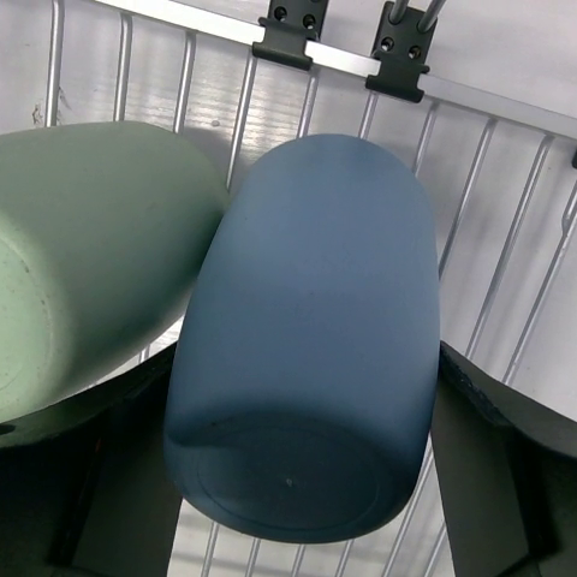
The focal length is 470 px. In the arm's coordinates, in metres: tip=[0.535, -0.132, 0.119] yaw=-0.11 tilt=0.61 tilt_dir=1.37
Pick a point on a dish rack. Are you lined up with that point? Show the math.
Dish rack: at (329, 65)
Where the gripper would land if lowered straight down: (316, 347)
Gap right in the image ~ 0.004 m
Gap up in the image ~ 0.087 m
Image right, in the arm's axes = (cos(yaw), sin(yaw)) = (cos(-0.11), sin(-0.11)) = (0.994, -0.110)
Image up, in the arm's axes = (-sin(yaw), cos(yaw)) = (0.110, 0.994)
Move = gap right * image right + gap up * image up = 0.004 * (0.994, -0.110) + 0.087 * (0.110, 0.994) = (0.014, 0.086) m
New position = tip + move = (0.535, -0.132) + (0.014, 0.086) = (0.549, -0.046) m
Length of the move = sqrt(0.014**2 + 0.086**2) = 0.087 m
Lined up (within 0.02 m)? 0.087 >= 0.02, so no
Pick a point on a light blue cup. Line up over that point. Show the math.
Light blue cup: at (301, 409)
Where the gripper would land if lowered straight down: (316, 347)
Gap right in the image ~ -0.004 m
Gap up in the image ~ 0.013 m (as if seen from straight overhead; perspective puts the point's pixel below the landing spot)
Image right, in the arm's axes = (cos(yaw), sin(yaw)) = (cos(-0.11), sin(-0.11)) = (0.994, -0.110)
Image up, in the arm's axes = (-sin(yaw), cos(yaw)) = (0.110, 0.994)
Move = gap right * image right + gap up * image up = -0.004 * (0.994, -0.110) + 0.013 * (0.110, 0.994) = (-0.003, 0.013) m
New position = tip + move = (0.535, -0.132) + (-0.003, 0.013) = (0.532, -0.119) m
Length of the move = sqrt((-0.003)**2 + 0.013**2) = 0.013 m
Lined up already (within 0.02 m)? 0.013 < 0.02, so yes
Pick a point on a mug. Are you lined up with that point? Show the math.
Mug: at (84, 222)
Where the gripper would land if lowered straight down: (316, 347)
Gap right in the image ~ -0.051 m
Gap up in the image ~ 0.044 m
Image right, in the arm's axes = (cos(yaw), sin(yaw)) = (cos(-0.11), sin(-0.11)) = (0.994, -0.110)
Image up, in the arm's axes = (-sin(yaw), cos(yaw)) = (0.110, 0.994)
Move = gap right * image right + gap up * image up = -0.051 * (0.994, -0.110) + 0.044 * (0.110, 0.994) = (-0.046, 0.049) m
New position = tip + move = (0.535, -0.132) + (-0.046, 0.049) = (0.489, -0.083) m
Length of the move = sqrt((-0.046)**2 + 0.049**2) = 0.067 m
Lined up (within 0.02 m)? 0.067 >= 0.02, so no
